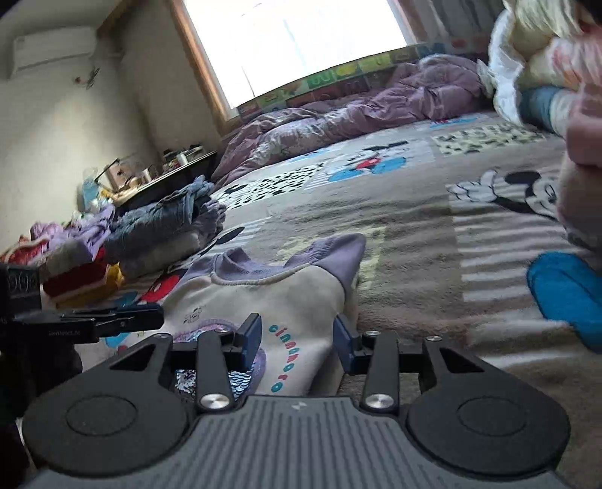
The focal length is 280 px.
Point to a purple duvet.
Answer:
(358, 113)

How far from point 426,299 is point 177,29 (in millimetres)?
2365

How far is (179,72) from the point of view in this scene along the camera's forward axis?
65.88 inches

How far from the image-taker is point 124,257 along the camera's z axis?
50.3cm

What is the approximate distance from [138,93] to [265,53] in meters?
1.235

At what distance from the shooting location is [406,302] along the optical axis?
0.655 feet

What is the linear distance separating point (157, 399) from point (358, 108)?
1377 mm

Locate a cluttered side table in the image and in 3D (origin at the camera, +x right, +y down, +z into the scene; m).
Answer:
(169,177), at (-0.811, -0.488, 1.618)

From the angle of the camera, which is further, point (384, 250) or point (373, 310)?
point (384, 250)

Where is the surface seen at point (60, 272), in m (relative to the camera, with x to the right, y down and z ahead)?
(-0.498, 0.039, 0.434)

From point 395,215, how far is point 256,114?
63.85 inches

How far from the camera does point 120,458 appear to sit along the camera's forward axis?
0.109 ft

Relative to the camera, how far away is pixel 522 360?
0.363 feet

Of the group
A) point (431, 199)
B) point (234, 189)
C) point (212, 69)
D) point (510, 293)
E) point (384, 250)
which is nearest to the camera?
point (510, 293)

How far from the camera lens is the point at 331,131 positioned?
123.2 centimetres

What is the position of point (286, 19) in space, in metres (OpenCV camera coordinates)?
(-0.070, -1.480, 1.319)

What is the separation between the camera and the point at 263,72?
1563 mm

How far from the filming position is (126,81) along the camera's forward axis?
71.88 inches
